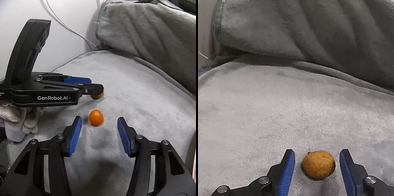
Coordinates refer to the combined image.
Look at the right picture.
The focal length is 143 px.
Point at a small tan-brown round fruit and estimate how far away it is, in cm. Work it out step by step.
Pixel: (318, 164)
Edge pixels: (302, 167), (335, 162)
Size in the image = √((335 − 302)² + (167 − 162)²) = 33 px
Real size ≈ 3.0 cm
Depth = focal length × real size / size in the image = 143 × 3.0 / 33 = 13.0 cm
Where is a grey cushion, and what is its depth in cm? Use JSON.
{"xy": [320, 20], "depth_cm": 18.5}
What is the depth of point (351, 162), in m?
0.103
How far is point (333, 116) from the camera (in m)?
0.189
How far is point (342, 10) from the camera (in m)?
0.170
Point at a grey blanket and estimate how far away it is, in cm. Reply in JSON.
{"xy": [238, 119], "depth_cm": 14.2}
